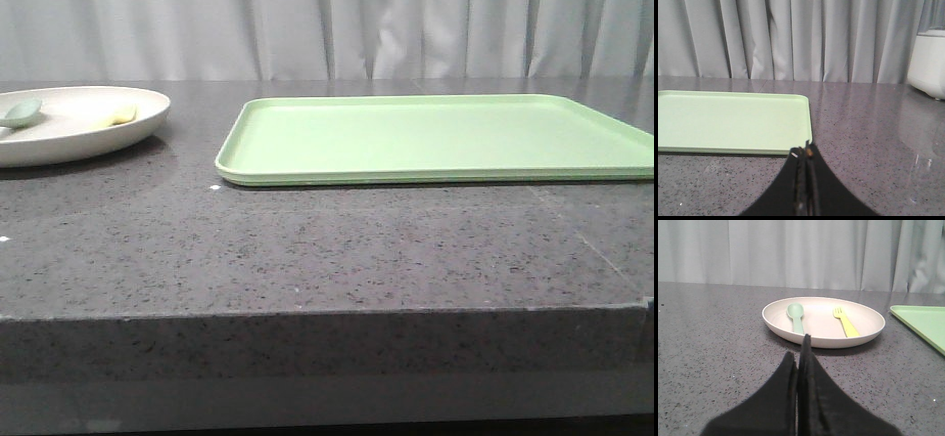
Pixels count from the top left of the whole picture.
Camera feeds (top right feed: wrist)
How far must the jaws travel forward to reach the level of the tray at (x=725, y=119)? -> ~29.1 cm.
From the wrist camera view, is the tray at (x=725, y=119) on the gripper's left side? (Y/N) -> Y.
